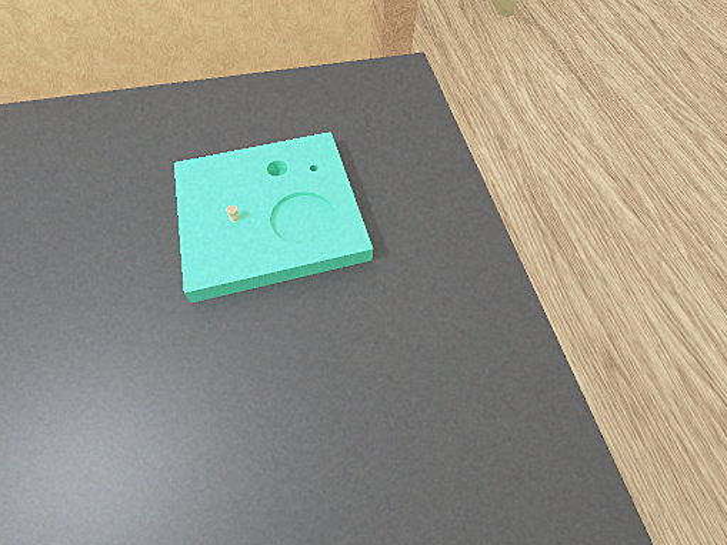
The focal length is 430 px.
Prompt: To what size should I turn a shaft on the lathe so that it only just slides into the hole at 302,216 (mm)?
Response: 53

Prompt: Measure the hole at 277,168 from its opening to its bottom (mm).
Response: 13

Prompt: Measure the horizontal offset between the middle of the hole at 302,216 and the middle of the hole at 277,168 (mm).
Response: 59

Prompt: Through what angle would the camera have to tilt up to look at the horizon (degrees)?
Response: 61

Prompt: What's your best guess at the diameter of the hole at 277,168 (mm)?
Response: 19

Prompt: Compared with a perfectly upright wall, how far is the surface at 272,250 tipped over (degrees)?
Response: 90

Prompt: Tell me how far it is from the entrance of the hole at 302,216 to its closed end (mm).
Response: 5

